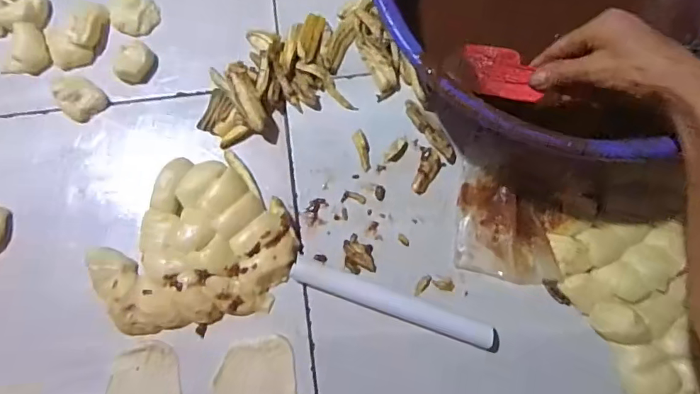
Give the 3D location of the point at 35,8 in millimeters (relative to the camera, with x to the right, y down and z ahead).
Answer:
(-365, -218, 559)

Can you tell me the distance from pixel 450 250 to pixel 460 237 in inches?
0.70

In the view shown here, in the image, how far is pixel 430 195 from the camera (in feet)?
1.754

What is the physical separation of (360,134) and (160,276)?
263 mm

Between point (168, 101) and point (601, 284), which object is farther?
point (168, 101)

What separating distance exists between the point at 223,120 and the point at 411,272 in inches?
10.65

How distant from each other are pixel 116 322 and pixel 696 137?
0.538 metres

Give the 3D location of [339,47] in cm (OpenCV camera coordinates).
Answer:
(-1.2, -17.7, 57.2)

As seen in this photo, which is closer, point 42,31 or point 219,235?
point 219,235

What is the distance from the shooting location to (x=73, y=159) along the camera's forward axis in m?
0.546

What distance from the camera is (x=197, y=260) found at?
1.622 feet

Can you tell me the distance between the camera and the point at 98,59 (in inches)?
22.67

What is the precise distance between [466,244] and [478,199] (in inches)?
1.97

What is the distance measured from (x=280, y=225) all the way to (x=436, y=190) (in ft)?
0.572

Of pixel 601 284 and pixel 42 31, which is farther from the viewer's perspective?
pixel 42 31

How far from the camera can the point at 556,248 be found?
0.511 meters

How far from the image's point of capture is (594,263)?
50.8cm

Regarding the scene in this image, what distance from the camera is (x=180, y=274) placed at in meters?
0.489

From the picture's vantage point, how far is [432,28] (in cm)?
62.6

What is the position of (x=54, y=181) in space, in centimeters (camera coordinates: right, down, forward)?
(-33.1, -1.8, 54.2)

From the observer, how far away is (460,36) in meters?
0.643
